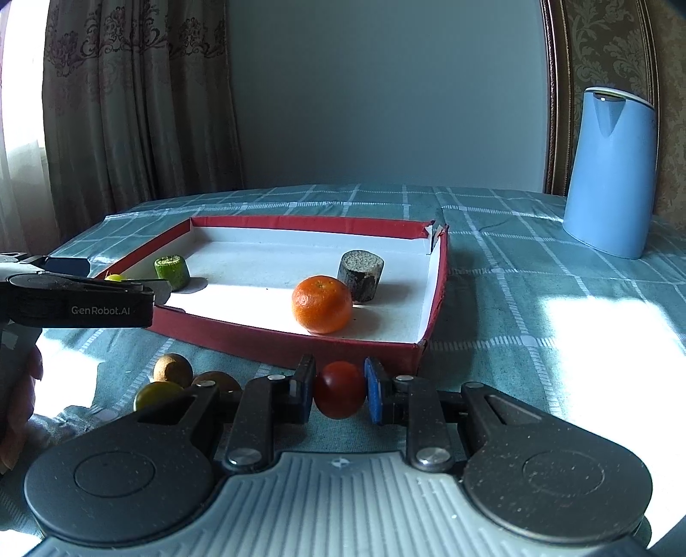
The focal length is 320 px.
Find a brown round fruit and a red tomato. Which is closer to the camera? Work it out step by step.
Brown round fruit: pixel (173, 371), depth: about 15.5 cm
Red tomato: pixel (340, 389), depth: about 11.7 cm
Comparison: 11.7 < 15.5
Closer: red tomato
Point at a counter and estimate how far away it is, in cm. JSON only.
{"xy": [536, 296], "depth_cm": 24.6}
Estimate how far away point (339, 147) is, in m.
1.129
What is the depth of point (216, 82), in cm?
111.1
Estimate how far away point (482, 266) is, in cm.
29.9
